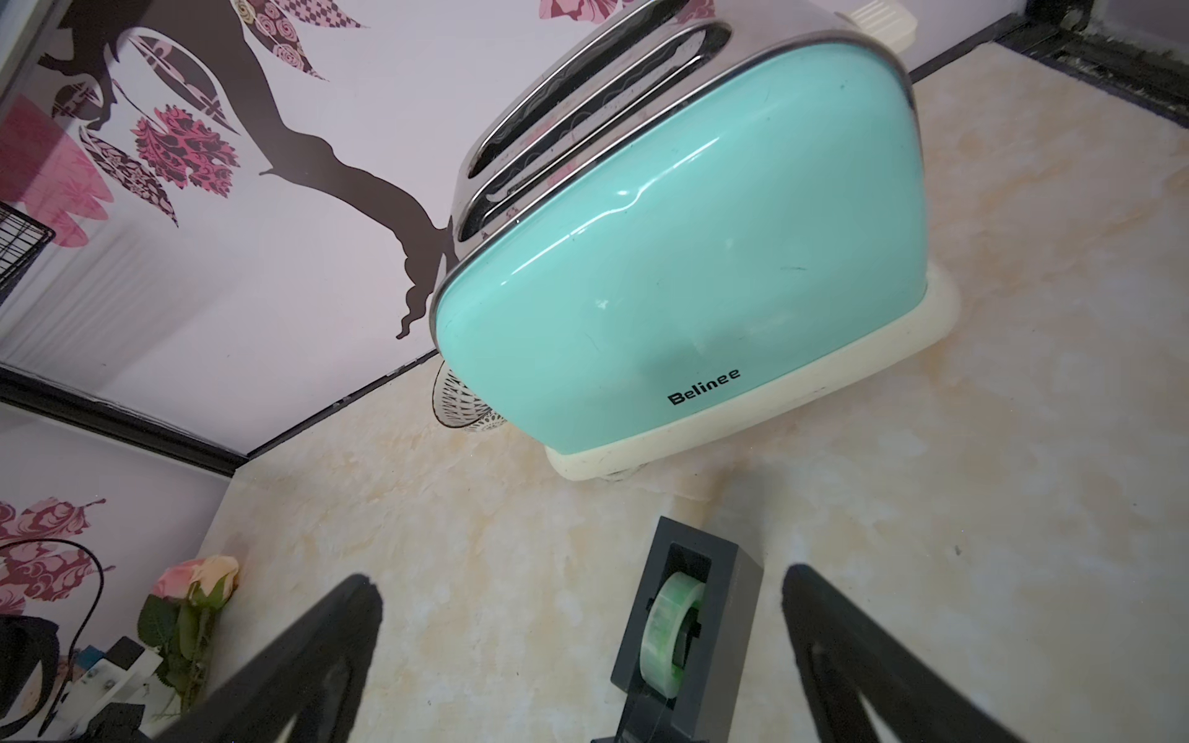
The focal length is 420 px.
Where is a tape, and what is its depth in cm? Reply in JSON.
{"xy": [679, 599], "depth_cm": 19.7}
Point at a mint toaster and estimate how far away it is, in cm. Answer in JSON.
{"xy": [695, 272], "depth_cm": 19.4}
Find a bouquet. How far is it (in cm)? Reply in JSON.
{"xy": [195, 586], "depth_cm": 51.2}
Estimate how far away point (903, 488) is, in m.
0.22
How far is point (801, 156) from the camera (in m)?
0.16
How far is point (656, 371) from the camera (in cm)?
24.1
